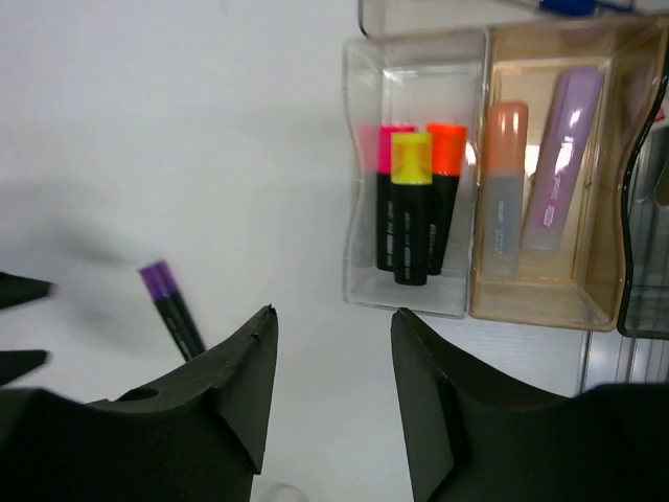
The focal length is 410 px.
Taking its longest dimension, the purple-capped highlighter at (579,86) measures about 11.4 centimeters.
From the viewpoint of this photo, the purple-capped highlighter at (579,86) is 24.2 centimeters away.
